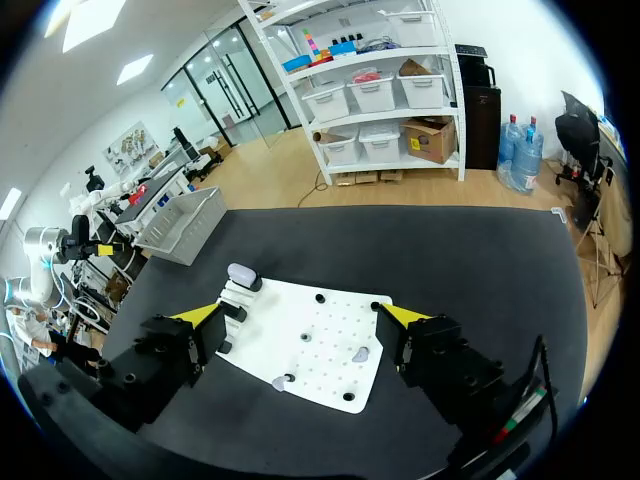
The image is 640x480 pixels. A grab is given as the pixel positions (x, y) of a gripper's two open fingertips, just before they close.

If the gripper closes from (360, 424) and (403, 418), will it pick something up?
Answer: No

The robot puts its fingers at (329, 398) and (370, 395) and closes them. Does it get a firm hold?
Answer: Yes

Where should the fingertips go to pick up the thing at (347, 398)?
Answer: [[342, 408], [355, 385]]

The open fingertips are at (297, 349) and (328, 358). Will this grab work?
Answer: No

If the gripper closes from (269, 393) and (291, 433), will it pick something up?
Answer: No

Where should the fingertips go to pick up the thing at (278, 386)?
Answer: [[271, 377], [301, 387]]

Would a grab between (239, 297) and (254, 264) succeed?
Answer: Yes

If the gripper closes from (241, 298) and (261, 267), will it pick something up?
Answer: Yes

